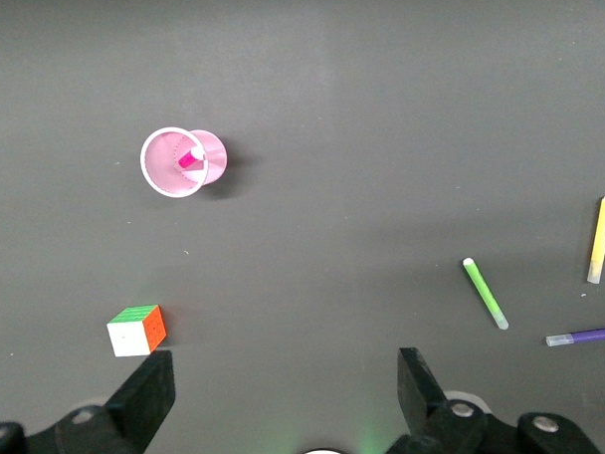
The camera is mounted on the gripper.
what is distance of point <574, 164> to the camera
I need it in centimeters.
53.3 centimeters

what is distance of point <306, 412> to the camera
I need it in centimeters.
68.6 centimeters

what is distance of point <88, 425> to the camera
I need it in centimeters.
10.2 centimeters

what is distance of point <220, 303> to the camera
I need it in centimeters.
64.9 centimeters

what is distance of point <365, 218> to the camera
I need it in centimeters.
58.7 centimeters

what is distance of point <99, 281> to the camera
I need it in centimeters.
66.4 centimeters

